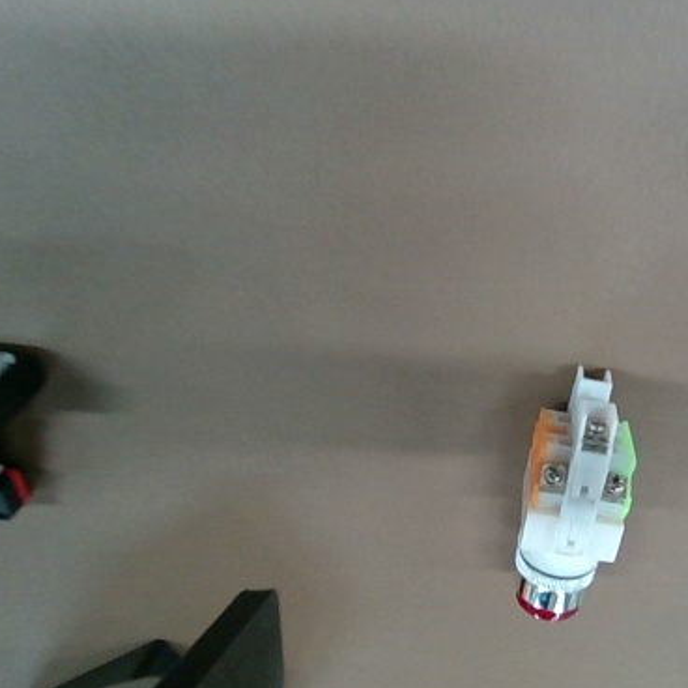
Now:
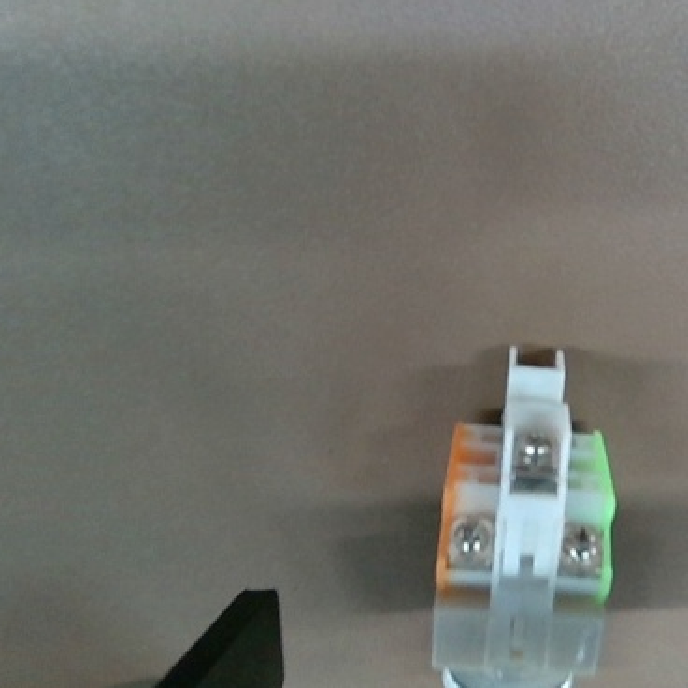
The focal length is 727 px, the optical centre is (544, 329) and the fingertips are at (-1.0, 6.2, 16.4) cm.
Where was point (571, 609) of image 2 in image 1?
[605, 520]
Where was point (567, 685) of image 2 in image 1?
[594, 571]
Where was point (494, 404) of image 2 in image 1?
[563, 397]
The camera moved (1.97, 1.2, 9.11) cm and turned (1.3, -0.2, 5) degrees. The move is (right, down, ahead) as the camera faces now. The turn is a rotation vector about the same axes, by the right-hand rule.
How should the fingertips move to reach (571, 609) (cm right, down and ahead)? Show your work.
Match in image 1: (605, 520)
Lens distortion: small
Without the rotation = (605, 520) rotated by (-1.3, 0.2, -5) degrees = (625, 532)
Parallax in y = 532 - 609 = -77 px
Pixels from centre = 532 - 329 = 203 px
Depth = (focal length * move down - pixels from centre * move ahead) / parallax = (727 * 1.2 - 203 * 9.11) / (-77) = (872.4 - 1849.33) / (-77) = -976.93 / (-77) = 12.7 cm
Right of the camera = (x - centre x) * depth / focal length = (571 - 544) * 12.7 / 727 = 0.5 cm
Down from the camera = (y - centre y) * depth / focal length = (609 - 329) * 12.7 / 727 = 4.9 cm
From the fingertips = (right, down, depth) - fingertips = (0.5, 4.9, 12.7) - (-1.0, 6.2, 16.4) = (1.5, -1.3, -3.7) cm
Is that point where the fingertips would close? maybe
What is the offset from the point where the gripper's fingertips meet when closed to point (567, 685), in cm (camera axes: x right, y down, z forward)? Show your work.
Match in image 1: (594, 571)
Lens distortion: small
Without the rotation = (594, 571) rotated by (-1.3, 0.2, -5) degrees = (619, 584)
Parallax in y = 584 - 685 = -101 px
Pixels from centre = 584 - 329 = 255 px
Depth = (focal length * move down - pixels from centre * move ahead) / parallax = (727 * 1.2 - 255 * 9.11) / (-101) = (872.4 - 2323.05) / (-101) = -1450.65 / (-101) = 14.4 cm
Right of the camera = (x - centre x) * depth / focal length = (567 - 544) * 14.4 / 727 = 0.5 cm
Down from the camera = (y - centre y) * depth / focal length = (685 - 329) * 14.4 / 727 = 7.1 cm
From the fingertips = (right, down, depth) - fingertips = (0.5, 7.1, 14.4) - (-1.0, 6.2, 16.4) = (1.5, 0.9, -2.0) cm
Is that point where the fingertips would close? yes
